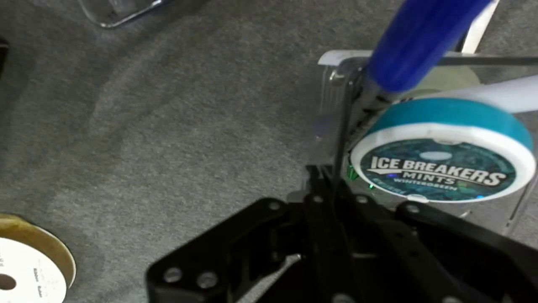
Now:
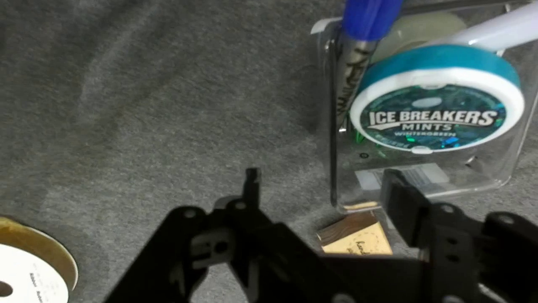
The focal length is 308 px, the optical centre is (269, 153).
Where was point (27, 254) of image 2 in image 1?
[33, 250]
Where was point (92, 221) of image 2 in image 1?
[92, 223]
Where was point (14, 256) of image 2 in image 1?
[20, 251]
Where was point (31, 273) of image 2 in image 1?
[34, 268]
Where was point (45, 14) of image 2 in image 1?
[71, 44]
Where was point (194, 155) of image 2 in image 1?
[187, 166]
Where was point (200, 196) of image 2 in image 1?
[190, 202]
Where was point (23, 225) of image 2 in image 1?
[31, 224]
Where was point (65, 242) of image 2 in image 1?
[66, 242]
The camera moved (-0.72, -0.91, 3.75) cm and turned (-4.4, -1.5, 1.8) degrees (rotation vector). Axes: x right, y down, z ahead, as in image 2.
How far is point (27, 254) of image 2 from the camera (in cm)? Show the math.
Same point in image 1: (33, 250)
Lens distortion: small
With the camera's turn undone = (33, 250) rotated by (4.4, 1.5, -1.8) degrees = (53, 230)
Shift in x = 53 - 27 = 26 px
Pixels from centre = 53 - 269 = -216 px
Depth = (focal length × move right - pixels from centre × move ahead) / shift = (308 × (-0.72) - (-216) × 3.75) / 26 = (-221.76 - (-810)) / 26 = 588.24 / 26 = 22.6 cm
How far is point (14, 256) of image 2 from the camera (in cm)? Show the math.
Same point in image 1: (20, 251)
Lens distortion: small
With the camera's turn undone = (20, 251) rotated by (4.4, 1.5, -1.8) degrees = (41, 231)
Shift in x = 41 - 14 = 27 px
Pixels from centre = 41 - 269 = -228 px
Depth = (focal length × move right - pixels from centre × move ahead) / shift = (308 × (-0.72) - (-228) × 3.75) / 27 = (-221.76 - (-855)) / 27 = 633.24 / 27 = 23.5 cm
